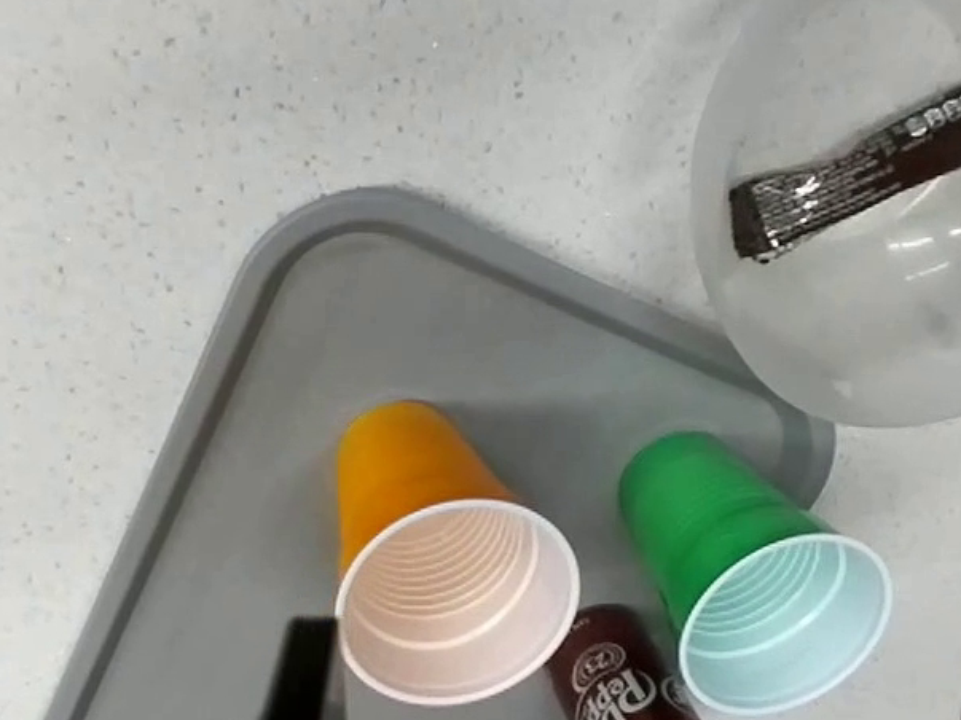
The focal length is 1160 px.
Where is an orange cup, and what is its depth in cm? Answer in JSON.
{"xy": [459, 593], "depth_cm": 49.0}
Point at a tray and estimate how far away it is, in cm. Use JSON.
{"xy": [388, 306], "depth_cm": 48.8}
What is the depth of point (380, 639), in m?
0.460
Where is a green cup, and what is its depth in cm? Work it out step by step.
Position in the image: (778, 590)
Edge pixels: (619, 505), (851, 672)
Size in pixels = √((851 - 619)² + (672 - 505)²) = 286 px
True size ≈ 12.7 cm
Depth = focal length × true size / size in pixels = 1160 × 12.7 / 286 = 51.5 cm
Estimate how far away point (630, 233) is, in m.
0.496
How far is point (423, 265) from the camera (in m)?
0.480
